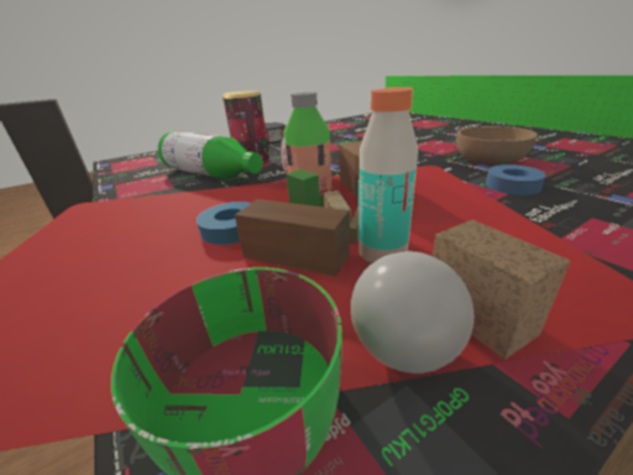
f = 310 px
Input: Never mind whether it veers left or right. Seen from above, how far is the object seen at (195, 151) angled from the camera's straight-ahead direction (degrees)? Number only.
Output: 53
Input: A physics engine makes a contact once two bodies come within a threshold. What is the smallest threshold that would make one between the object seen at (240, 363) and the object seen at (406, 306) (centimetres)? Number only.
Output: 1.3
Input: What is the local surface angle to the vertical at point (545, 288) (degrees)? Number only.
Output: 0
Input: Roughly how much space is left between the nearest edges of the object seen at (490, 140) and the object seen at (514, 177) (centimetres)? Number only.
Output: 3.8
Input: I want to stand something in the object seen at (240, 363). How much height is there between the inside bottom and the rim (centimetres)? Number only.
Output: 4.8
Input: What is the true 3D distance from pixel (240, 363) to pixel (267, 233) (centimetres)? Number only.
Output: 11.6
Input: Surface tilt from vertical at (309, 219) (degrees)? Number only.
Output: 89
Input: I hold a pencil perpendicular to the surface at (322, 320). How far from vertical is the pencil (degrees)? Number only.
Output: 87
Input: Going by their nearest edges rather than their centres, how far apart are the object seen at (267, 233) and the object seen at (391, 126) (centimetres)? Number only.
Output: 0.9
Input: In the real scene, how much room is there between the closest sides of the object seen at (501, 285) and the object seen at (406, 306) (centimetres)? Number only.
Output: 1.1
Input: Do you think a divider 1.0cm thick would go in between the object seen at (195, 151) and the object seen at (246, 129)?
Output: Yes
